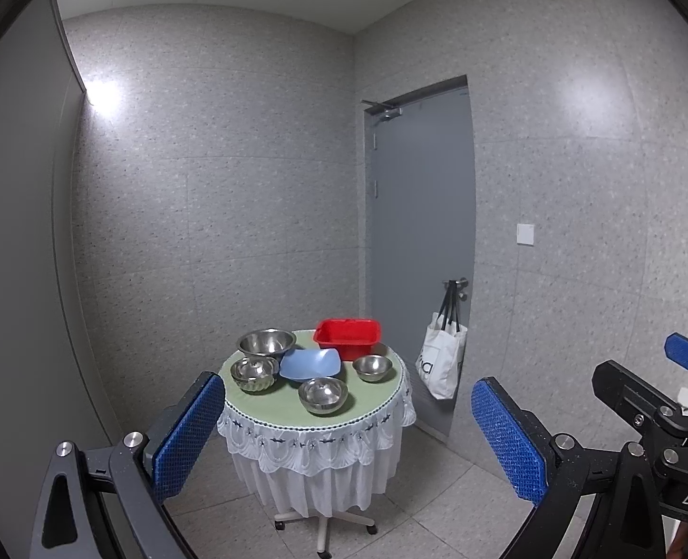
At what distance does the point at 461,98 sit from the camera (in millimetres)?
1241

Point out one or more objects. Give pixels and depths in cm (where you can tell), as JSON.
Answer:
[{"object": "largest", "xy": [266, 342], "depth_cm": 98.3}, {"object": "blue square plate", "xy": [310, 364], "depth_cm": 84.9}, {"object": "grey door", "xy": [422, 255], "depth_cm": 169.0}, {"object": "red plastic basin", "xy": [347, 337]}, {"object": "white tote bag", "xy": [442, 360], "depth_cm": 141.4}, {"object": "small round table", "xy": [270, 410], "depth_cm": 68.9}]

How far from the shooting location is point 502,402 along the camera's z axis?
0.283ft

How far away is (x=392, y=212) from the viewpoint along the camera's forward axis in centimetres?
185.1

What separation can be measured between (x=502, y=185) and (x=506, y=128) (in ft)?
0.889

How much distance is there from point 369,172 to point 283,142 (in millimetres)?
634

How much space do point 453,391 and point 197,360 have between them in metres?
1.503

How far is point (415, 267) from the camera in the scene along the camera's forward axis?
175.0 cm

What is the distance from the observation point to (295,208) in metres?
1.786

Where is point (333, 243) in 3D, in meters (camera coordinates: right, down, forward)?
(-0.074, -0.243, 1.986)

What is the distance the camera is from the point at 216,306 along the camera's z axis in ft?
5.269

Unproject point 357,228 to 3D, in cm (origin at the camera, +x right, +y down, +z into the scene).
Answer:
(9.4, -36.3, 206.7)

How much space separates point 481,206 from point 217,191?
4.538ft

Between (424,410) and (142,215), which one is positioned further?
(424,410)

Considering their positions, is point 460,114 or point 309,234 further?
point 309,234

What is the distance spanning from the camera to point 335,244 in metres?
1.991

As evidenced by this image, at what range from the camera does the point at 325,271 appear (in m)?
1.992

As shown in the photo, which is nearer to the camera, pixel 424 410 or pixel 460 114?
pixel 460 114
